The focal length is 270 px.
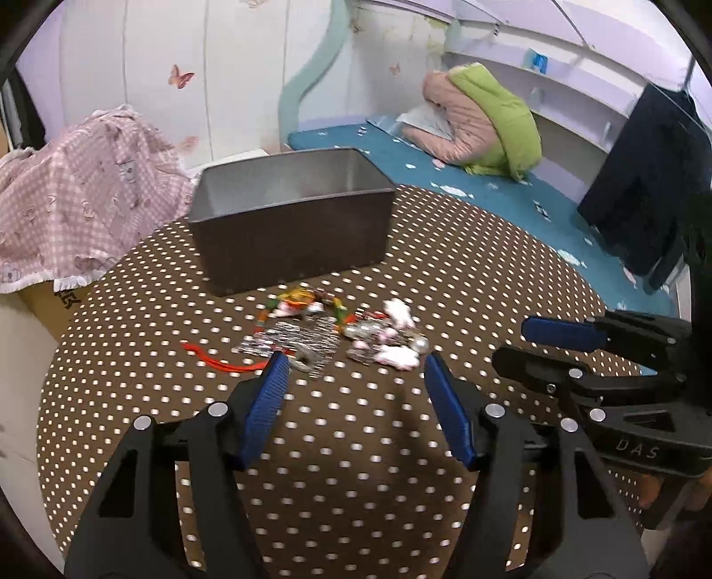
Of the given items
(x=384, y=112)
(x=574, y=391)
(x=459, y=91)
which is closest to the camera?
(x=574, y=391)

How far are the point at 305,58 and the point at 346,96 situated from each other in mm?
352

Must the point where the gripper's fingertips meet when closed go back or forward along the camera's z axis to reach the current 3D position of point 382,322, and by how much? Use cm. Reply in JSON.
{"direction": "forward", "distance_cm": 5.0}

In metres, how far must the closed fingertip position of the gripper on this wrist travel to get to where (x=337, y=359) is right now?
0.037

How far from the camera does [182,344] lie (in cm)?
15.9

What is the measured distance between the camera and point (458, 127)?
3.403 feet

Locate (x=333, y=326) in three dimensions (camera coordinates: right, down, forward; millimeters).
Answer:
(-15, 26, 176)

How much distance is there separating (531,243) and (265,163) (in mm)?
296

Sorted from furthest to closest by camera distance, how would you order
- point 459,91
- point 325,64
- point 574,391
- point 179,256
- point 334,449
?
point 325,64, point 459,91, point 179,256, point 334,449, point 574,391

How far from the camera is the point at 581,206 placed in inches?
32.89

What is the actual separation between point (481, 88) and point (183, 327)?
1420 millimetres

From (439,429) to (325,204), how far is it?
0.152 metres

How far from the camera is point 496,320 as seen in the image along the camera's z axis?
192 millimetres

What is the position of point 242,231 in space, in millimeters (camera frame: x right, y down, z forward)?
(-71, -35, 158)

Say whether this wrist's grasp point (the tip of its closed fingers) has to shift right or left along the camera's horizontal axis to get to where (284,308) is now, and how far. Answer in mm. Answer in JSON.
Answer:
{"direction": "left", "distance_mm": 48}

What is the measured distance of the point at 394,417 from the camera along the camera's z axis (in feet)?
0.461

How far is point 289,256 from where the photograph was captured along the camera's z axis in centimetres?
18.7

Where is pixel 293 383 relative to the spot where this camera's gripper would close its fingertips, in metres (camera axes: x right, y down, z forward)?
(-0.037, 0.022, 0.020)

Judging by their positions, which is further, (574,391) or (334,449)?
(334,449)

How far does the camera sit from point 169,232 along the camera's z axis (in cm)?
24.0

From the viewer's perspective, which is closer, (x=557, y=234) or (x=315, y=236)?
(x=315, y=236)

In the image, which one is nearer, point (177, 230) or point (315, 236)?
point (315, 236)

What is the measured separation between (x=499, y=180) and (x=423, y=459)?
4.341 ft

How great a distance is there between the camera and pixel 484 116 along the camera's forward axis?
94.7 centimetres

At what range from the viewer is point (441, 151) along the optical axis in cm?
113.4

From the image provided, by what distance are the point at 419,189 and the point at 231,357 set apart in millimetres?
287

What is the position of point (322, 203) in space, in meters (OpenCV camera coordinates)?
(-0.021, -0.052, 0.165)
